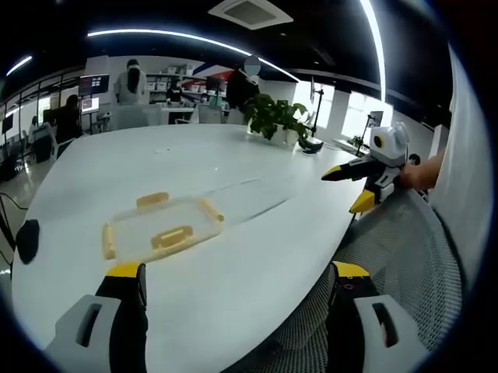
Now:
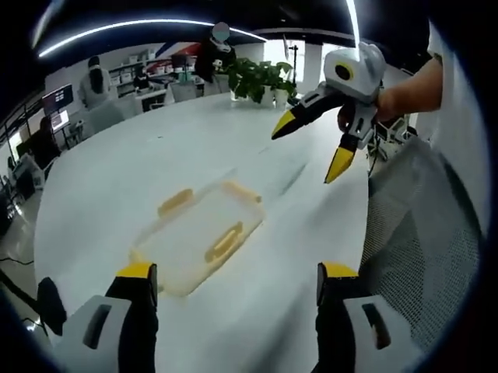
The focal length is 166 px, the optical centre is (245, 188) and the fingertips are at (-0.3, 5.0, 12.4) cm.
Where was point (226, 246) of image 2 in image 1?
[172, 240]
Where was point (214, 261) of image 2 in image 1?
[159, 249]
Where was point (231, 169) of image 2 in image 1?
[212, 190]
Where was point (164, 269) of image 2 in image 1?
[121, 242]
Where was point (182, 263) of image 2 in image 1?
[137, 244]
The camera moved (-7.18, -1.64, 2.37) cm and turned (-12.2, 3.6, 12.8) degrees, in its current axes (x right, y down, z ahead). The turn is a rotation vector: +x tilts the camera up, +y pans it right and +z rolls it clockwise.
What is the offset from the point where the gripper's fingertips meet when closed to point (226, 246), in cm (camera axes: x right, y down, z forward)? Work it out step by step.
Same point in image 1: (172, 240)
Lens distortion: too large to triangulate
Depth by eye ≈ 17.1 cm
Right of the camera ≈ -2.1 cm
Down from the camera ≈ 6.3 cm
Offset = (right, down, depth) - fingertips = (-2.1, 6.3, 17.1) - (-0.3, 5.0, 12.4) = (-1.8, 1.3, 4.7) cm
Is that point where the fingertips would close? no
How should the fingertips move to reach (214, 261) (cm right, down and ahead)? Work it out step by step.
Same point in image 1: (159, 249)
Lens distortion: too large to triangulate
Depth by eye ≈ 16.7 cm
Right of the camera ≈ -3.4 cm
Down from the camera ≈ 8.0 cm
Offset = (right, down, depth) - fingertips = (-3.4, 8.0, 16.7) - (-0.3, 5.0, 12.4) = (-3.1, 3.0, 4.3) cm
Is that point where the fingertips would close? no
